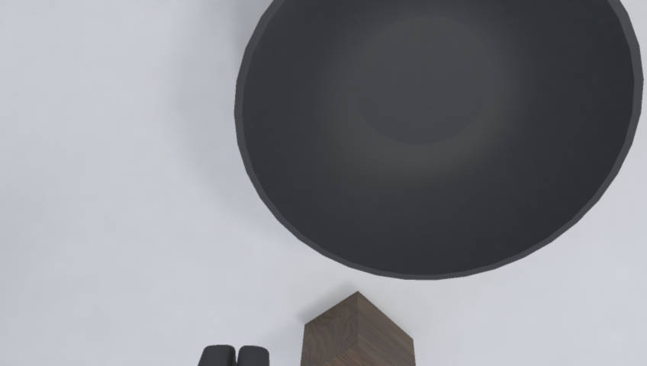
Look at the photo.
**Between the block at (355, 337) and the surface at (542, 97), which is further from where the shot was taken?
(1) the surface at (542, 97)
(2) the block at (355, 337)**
2

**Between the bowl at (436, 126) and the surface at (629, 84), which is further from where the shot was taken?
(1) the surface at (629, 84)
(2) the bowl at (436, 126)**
2

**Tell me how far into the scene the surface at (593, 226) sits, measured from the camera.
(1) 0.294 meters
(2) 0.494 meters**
1

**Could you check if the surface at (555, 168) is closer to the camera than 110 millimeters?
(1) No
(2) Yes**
1

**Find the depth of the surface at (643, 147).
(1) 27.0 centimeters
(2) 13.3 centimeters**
1

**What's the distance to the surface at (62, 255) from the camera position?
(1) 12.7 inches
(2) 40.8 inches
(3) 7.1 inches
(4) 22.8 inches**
1

